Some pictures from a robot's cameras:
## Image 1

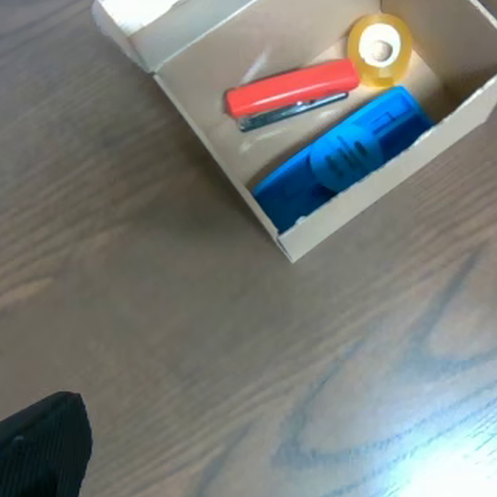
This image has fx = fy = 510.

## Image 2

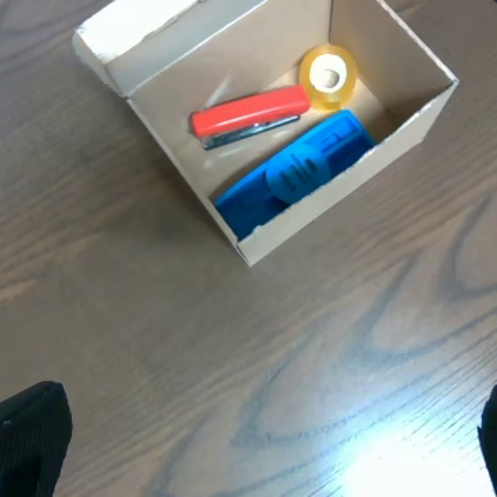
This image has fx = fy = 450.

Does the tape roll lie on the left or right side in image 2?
right
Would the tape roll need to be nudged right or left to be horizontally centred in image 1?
left
